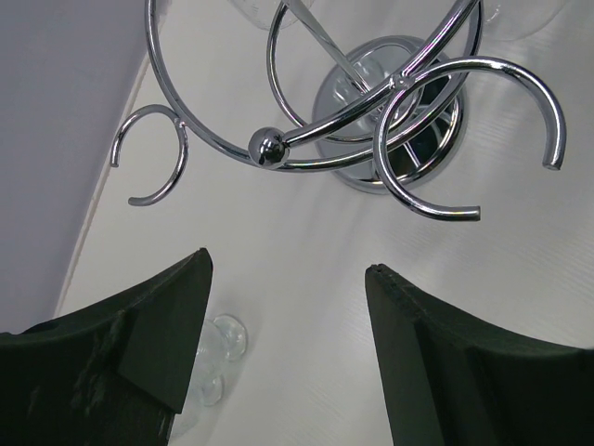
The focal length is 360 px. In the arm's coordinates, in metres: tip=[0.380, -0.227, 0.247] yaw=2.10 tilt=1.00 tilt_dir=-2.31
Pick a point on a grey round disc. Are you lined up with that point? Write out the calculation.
Grey round disc: pixel (418, 160)
Going straight down, the gripper lands at: (392, 259)
Error right in the picture ~ 0.029 m
Error up in the picture ~ 0.090 m
Picture right, in the arm's axes = (cos(yaw), sin(yaw)) = (cos(2.10), sin(2.10)) = (-0.505, 0.863)
Picture up, in the arm's axes = (-sin(yaw), cos(yaw)) = (-0.863, -0.505)
Move = error right * picture right + error up * picture up = 0.029 * (-0.505, 0.863) + 0.090 * (-0.863, -0.505) = (-0.092, -0.020) m
Target = tip + move = (0.380, -0.227) + (-0.092, -0.020) = (0.288, -0.247) m
Distance to move = sqrt((-0.092)**2 + (-0.020)**2) = 0.094 m
Lined up (within 0.02 m)? 0.094 >= 0.02, so no
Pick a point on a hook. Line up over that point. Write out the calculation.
Hook: pixel (155, 197)
Going straight down, the gripper lands at: (392, 259)
Error right in the picture ~ -0.058 m
Error up in the picture ~ 0.033 m
Picture right, in the arm's axes = (cos(yaw), sin(yaw)) = (cos(2.10), sin(2.10)) = (-0.505, 0.863)
Picture up, in the arm's axes = (-sin(yaw), cos(yaw)) = (-0.863, -0.505)
Move = error right * picture right + error up * picture up = -0.058 * (-0.505, 0.863) + 0.033 * (-0.863, -0.505) = (0.001, -0.067) m
Target = tip + move = (0.380, -0.227) + (0.001, -0.067) = (0.381, -0.294) m
Distance to move = sqrt(0.001**2 + (-0.067)**2) = 0.067 m
Lined up to begin with (within 0.02 m)? 0.067 >= 0.02, so no
